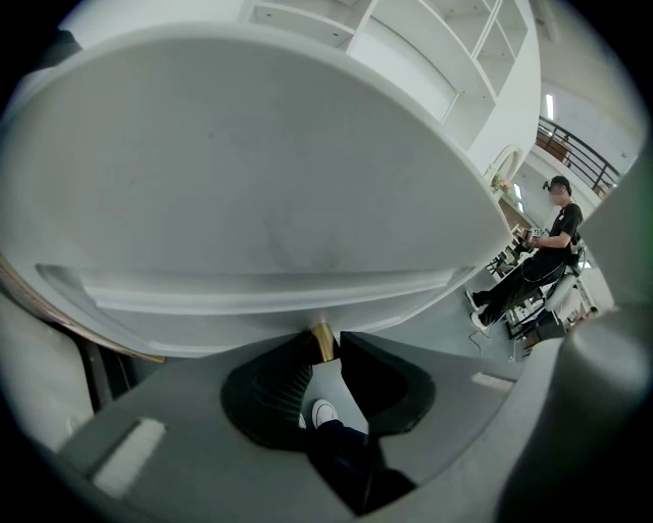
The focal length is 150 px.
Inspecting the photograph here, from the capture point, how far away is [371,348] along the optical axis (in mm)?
71

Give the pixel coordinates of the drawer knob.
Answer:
(322, 340)
